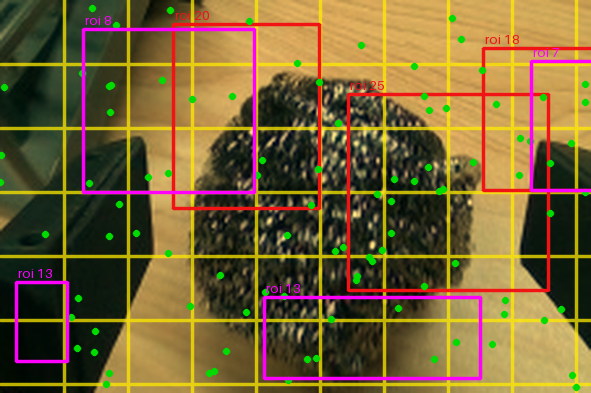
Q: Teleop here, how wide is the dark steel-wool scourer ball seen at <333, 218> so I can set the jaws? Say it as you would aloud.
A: six centimetres
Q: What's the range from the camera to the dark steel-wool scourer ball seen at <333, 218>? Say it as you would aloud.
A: eleven centimetres
